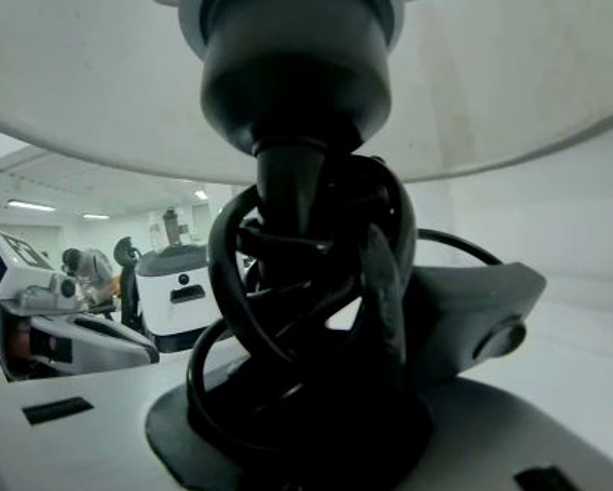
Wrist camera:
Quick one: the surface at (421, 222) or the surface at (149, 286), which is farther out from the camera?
the surface at (149, 286)
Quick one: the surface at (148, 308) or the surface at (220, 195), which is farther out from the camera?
the surface at (220, 195)
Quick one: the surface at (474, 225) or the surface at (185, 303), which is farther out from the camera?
the surface at (185, 303)
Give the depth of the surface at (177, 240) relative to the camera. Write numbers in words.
forty-eight inches
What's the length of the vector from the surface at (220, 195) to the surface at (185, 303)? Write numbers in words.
forty-four inches
